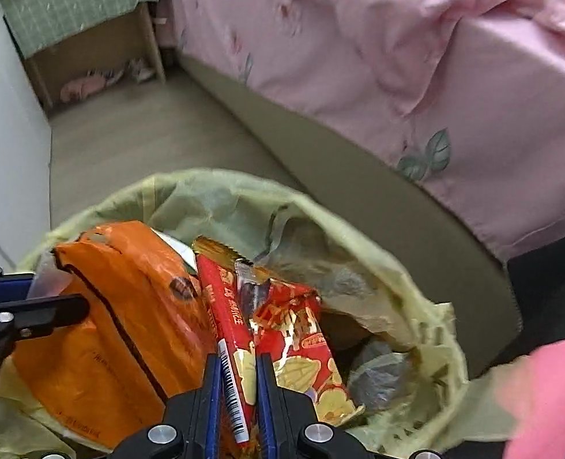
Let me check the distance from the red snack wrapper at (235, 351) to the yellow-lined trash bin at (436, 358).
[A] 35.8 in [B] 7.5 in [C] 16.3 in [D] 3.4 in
[D]

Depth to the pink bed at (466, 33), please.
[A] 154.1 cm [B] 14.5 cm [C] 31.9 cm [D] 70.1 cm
[C]

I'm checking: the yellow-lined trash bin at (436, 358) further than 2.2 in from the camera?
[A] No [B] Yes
[B]

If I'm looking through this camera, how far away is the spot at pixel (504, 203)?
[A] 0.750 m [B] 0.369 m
[B]

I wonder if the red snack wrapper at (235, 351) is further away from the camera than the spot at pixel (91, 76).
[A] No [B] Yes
[A]

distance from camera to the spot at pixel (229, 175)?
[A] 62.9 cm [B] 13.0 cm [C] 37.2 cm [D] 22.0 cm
[D]

